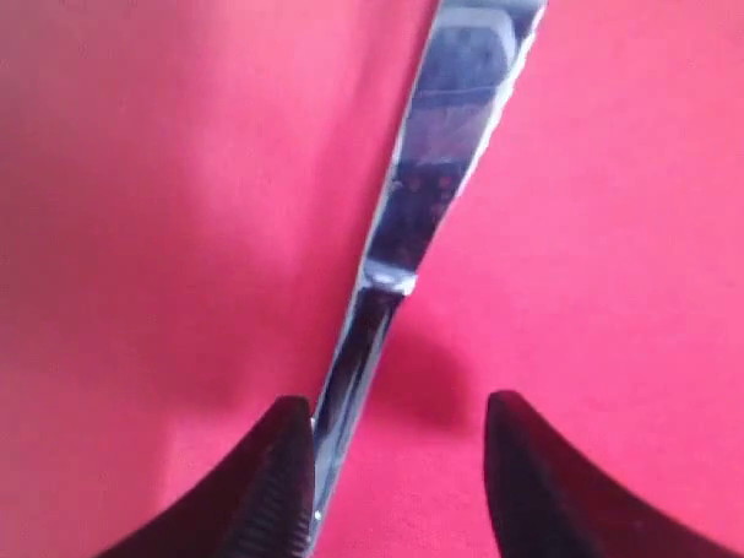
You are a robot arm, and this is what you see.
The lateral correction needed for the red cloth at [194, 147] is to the left.
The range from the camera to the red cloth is 5 inches.
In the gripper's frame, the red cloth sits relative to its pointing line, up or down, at 2 inches up.
